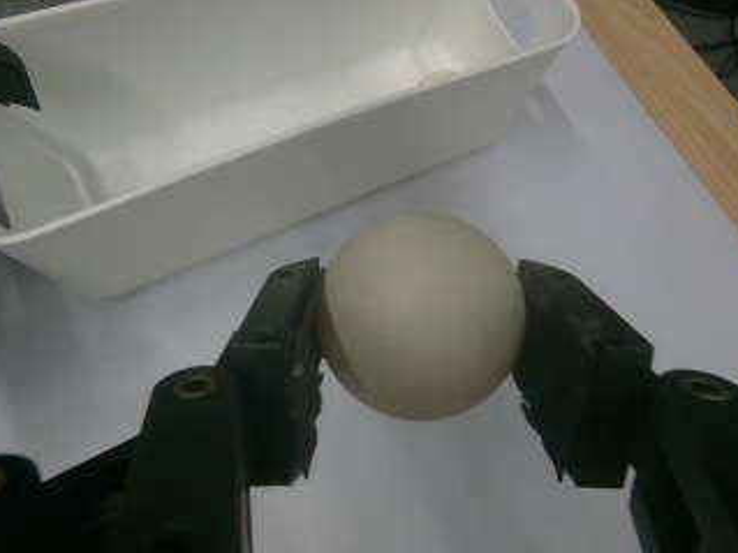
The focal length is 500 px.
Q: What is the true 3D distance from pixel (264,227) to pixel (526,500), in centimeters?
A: 19.4
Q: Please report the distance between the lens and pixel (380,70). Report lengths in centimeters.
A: 32.8
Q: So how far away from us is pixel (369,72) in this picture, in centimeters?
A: 32.6
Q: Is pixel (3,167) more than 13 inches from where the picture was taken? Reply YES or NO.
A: NO
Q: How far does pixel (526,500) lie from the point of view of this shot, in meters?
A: 0.254
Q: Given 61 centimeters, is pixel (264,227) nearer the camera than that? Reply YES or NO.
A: YES
